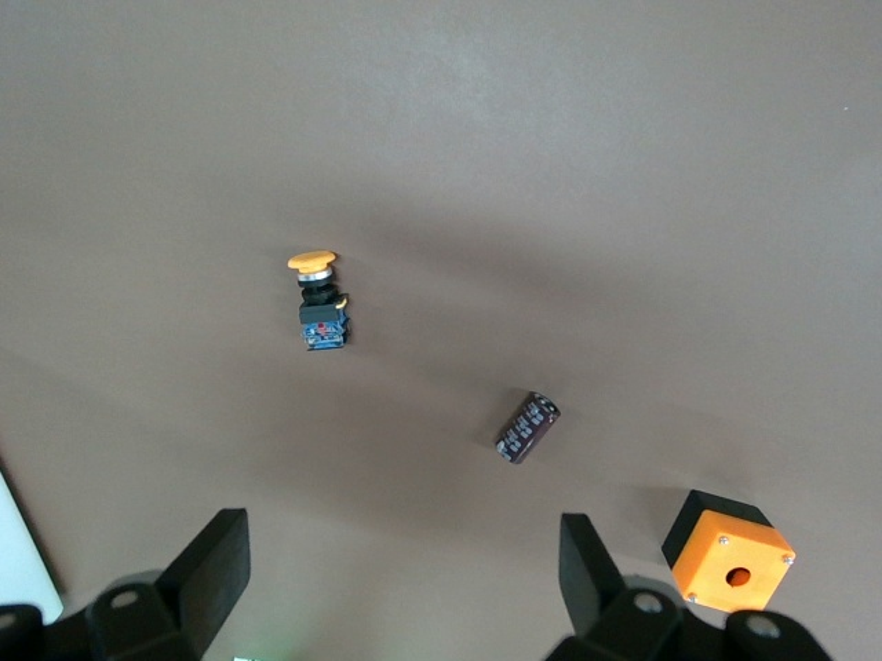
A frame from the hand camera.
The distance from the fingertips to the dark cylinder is 320 millimetres.
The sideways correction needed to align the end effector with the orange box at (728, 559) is 259 millimetres right.
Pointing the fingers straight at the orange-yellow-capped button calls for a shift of 91 millimetres left and 51 millimetres up.
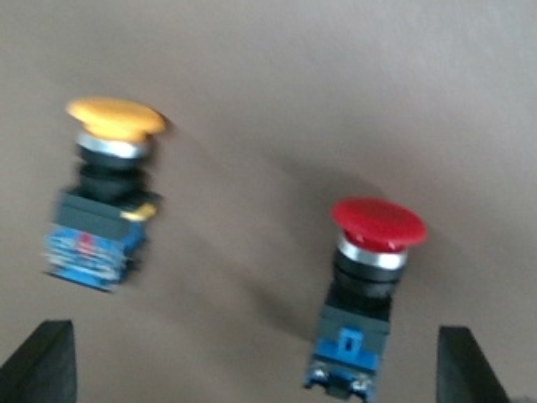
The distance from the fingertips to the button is 94 millimetres.
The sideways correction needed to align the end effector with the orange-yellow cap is 68 millimetres left.
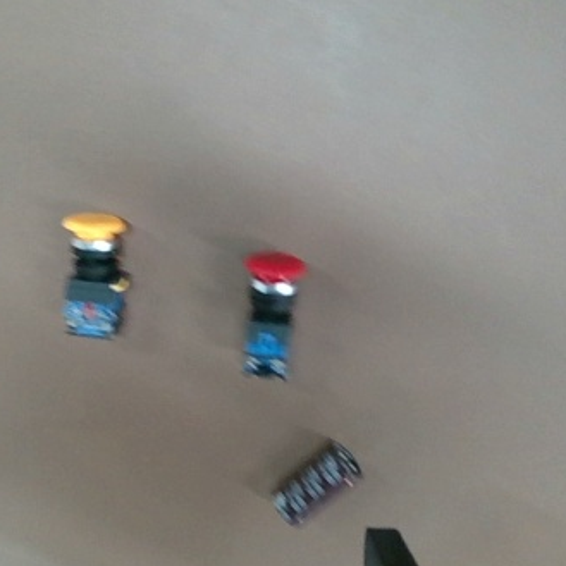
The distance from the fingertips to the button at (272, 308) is 276 millimetres.
